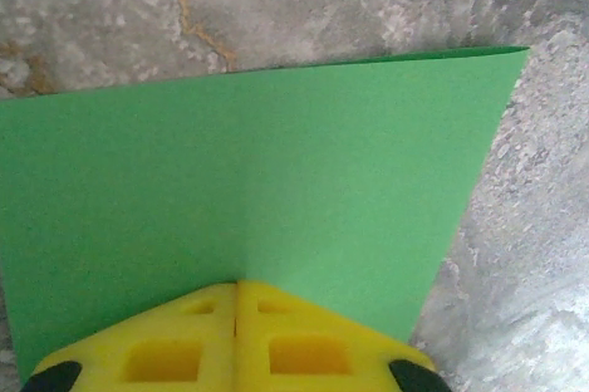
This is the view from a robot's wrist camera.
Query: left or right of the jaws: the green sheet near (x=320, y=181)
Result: right
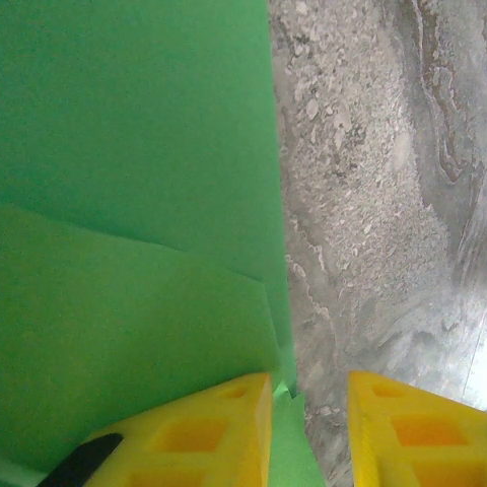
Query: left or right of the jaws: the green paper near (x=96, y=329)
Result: left
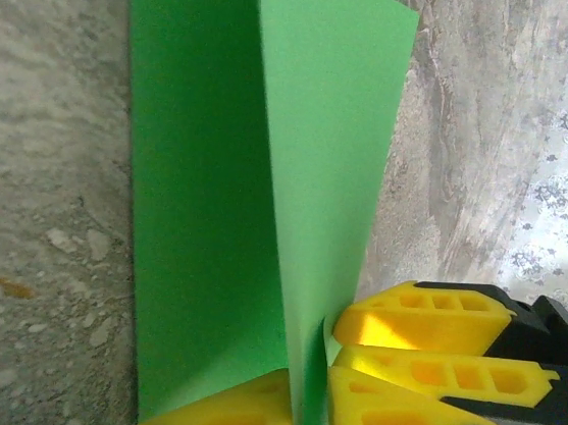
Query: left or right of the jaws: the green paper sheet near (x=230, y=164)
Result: left
